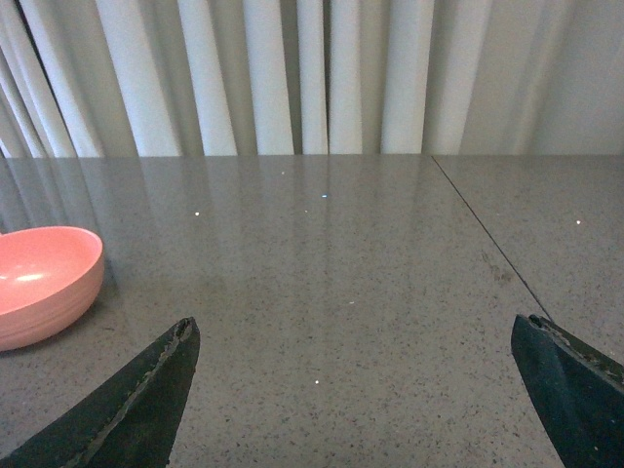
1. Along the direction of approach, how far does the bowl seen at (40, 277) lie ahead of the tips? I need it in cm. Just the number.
23.3
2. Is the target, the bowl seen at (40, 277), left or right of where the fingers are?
left
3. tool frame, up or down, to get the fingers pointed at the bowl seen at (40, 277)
down
